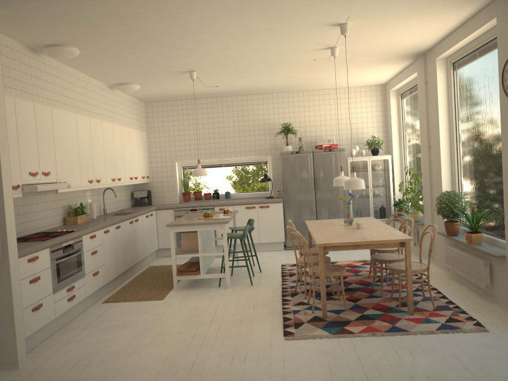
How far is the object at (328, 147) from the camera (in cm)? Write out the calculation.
Edges: (315, 147), (338, 146)
Physical size ≈ 41.5 cm
Size in pixels = √((338 - 315)² + (147 - 146)²) = 23 px
Focal length ≈ 440 px
Depth = focal length · physical size / size in pixels = 440 · 41.5 / 23 = 793.9 cm
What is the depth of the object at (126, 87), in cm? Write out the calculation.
Edges: (116, 87), (140, 87)
Physical size ≈ 37.1 cm
Size in pixels = 140 - 116 = 24 px
Depth = focal length · physical size / size in pixels = 440 · 37.1 / 24 = 680.2 cm
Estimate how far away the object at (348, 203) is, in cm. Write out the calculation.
Edges: (349, 192), (349, 225)
Physical size ≈ 38.7 cm
Size in pixels = 225 - 192 = 33 px
Depth = focal length · physical size / size in pixels = 440 · 38.7 / 33 = 516.0 cm
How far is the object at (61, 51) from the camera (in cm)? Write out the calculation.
Edges: (43, 52), (79, 52)
Physical size ≈ 38.0 cm
Size in pixels = 79 - 43 = 36 px
Depth = focal length · physical size / size in pixels = 440 · 38.0 / 36 = 464.4 cm
